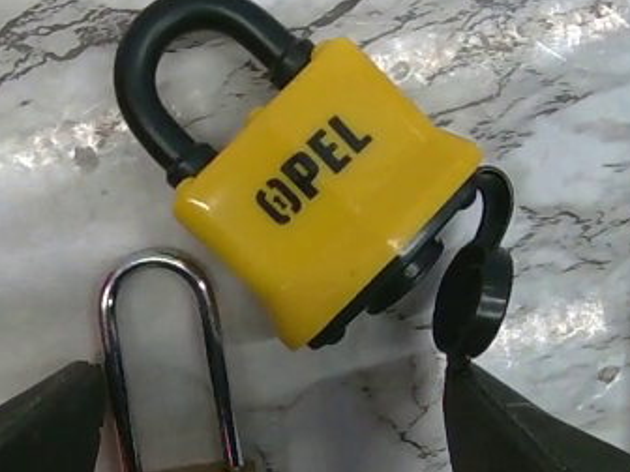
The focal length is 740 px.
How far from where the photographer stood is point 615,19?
156mm

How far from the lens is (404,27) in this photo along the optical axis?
0.495ft

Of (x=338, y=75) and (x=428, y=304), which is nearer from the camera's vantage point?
(x=338, y=75)

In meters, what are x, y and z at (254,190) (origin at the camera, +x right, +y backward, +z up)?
(-0.010, -0.124, 0.008)

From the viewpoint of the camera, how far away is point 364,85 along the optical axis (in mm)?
127

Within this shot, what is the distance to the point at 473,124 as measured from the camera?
6.09 inches

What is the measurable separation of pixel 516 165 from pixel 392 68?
3.3 centimetres

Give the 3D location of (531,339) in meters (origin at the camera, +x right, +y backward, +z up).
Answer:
(0.048, -0.161, -0.023)

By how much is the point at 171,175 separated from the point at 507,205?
6.4cm

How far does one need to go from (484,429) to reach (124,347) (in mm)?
76

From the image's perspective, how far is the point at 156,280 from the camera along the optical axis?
150 mm

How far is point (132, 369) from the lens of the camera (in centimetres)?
15.2

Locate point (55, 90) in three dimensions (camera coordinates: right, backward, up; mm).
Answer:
(-51, -144, 28)

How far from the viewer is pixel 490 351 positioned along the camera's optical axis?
0.160m

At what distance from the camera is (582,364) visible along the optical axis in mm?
163

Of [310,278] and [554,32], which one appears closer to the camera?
[310,278]

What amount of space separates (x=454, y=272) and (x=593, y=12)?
0.062 m

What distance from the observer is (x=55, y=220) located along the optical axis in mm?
147

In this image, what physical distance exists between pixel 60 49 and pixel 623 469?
0.122 metres

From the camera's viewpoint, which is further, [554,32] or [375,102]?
[554,32]

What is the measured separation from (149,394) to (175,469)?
0.69 inches
